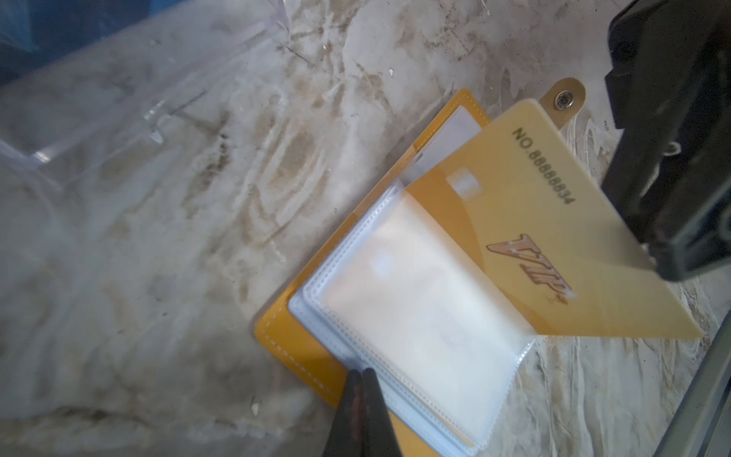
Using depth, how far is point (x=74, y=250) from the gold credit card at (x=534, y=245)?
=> 15.0 cm
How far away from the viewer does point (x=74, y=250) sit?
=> 7.7 cm
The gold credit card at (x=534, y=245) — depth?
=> 9.4 cm
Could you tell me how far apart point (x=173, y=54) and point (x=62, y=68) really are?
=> 3.1 cm
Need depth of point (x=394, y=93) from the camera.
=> 13.5 cm
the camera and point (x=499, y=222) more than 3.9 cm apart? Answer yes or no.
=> Yes
